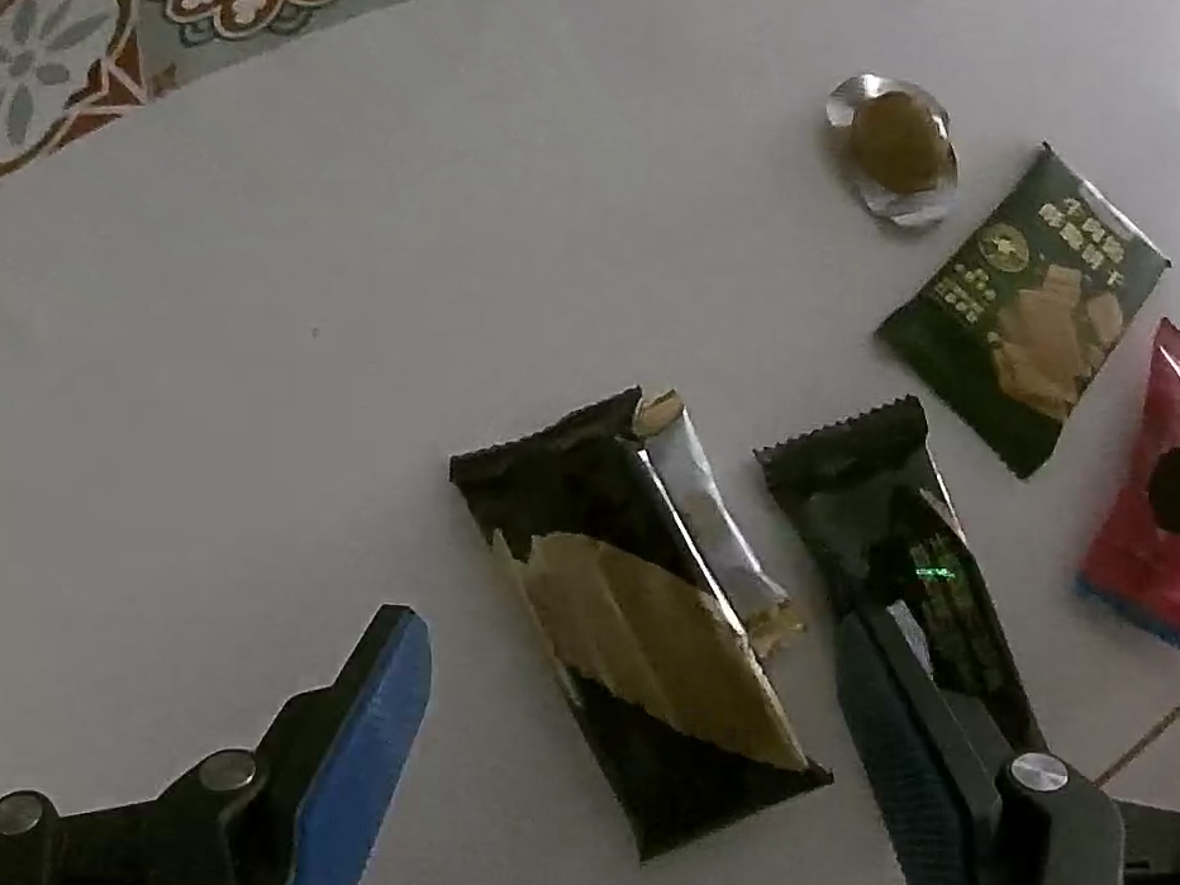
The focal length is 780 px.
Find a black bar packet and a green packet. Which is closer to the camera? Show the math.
Black bar packet: at (680, 718), depth ~ 13.2 cm
Green packet: at (1024, 312), depth ~ 16.7 cm
Compare the depths: 13.2 < 16.7
Answer: black bar packet
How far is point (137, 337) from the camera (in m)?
0.15
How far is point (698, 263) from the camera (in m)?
0.17
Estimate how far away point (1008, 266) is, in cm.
17.1
